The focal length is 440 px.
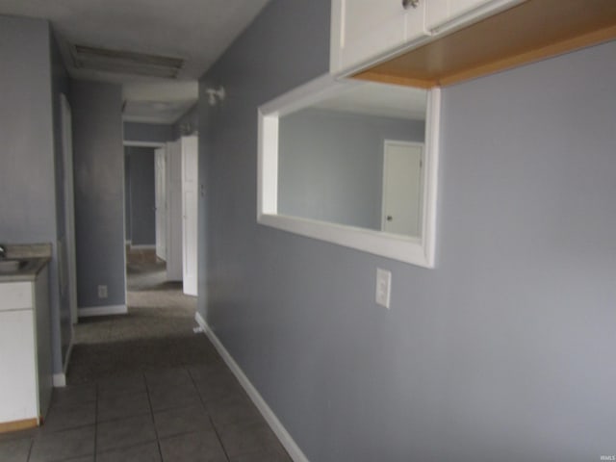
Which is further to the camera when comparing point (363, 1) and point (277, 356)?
point (277, 356)

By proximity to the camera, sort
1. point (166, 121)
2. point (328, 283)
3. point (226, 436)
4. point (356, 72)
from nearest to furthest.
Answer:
point (356, 72), point (328, 283), point (226, 436), point (166, 121)

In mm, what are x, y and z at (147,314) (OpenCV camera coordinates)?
(-1743, 905, 4824)

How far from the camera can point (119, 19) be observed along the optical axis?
282 centimetres

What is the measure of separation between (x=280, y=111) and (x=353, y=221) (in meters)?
3.06

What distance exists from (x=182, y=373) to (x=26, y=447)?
1.10 m

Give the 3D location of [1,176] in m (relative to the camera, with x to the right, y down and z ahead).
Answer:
(-1.94, -0.34, 2.80)

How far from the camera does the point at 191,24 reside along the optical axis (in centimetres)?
286

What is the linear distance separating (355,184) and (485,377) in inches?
169

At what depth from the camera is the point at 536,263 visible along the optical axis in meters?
0.98

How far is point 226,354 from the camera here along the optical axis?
3484 millimetres

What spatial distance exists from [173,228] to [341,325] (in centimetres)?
507

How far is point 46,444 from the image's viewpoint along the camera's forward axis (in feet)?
7.78

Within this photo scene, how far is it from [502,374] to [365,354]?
64 centimetres

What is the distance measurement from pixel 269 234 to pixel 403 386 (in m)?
1.34

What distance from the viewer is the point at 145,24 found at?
289 centimetres

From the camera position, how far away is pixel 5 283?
2375 mm

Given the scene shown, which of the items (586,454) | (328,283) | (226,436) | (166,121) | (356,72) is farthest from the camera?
(166,121)

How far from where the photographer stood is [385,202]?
582cm

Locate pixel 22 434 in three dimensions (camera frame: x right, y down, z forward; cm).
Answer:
(-158, 113, 246)

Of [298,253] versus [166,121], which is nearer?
[298,253]

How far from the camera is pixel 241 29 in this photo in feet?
9.57

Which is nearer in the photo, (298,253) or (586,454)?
(586,454)
